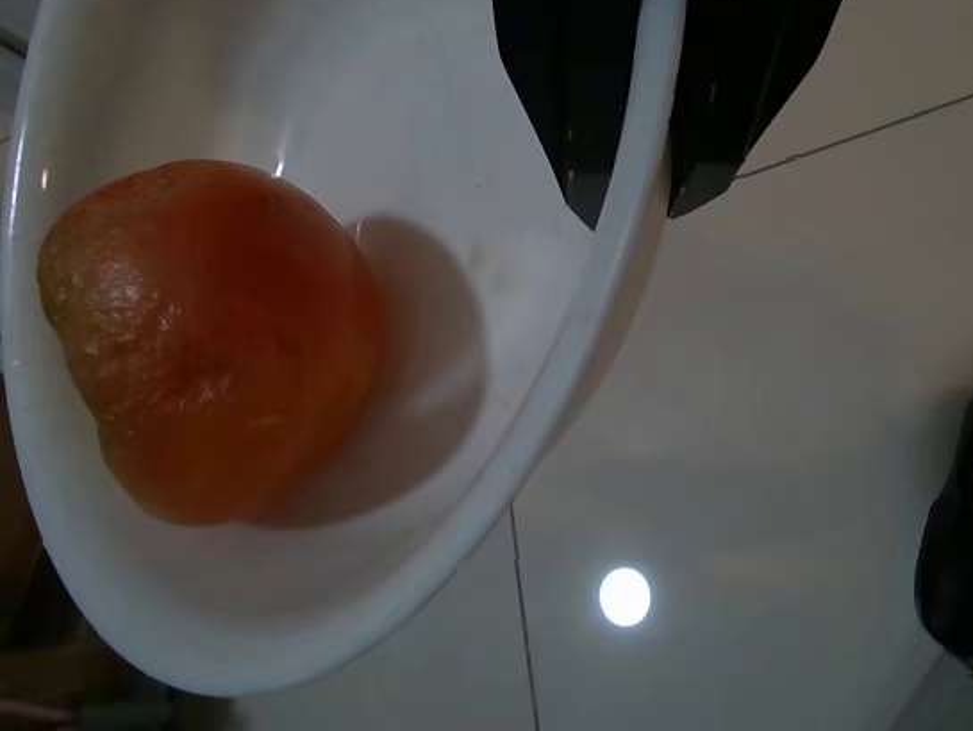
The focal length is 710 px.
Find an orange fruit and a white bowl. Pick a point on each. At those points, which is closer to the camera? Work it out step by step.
Orange fruit: pixel (211, 302), depth ≈ 12.0 cm
White bowl: pixel (288, 24), depth ≈ 16.3 cm
Depths: 12.0 < 16.3
Answer: orange fruit
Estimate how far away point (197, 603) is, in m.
0.12
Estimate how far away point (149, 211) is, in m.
0.12
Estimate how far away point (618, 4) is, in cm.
6.6
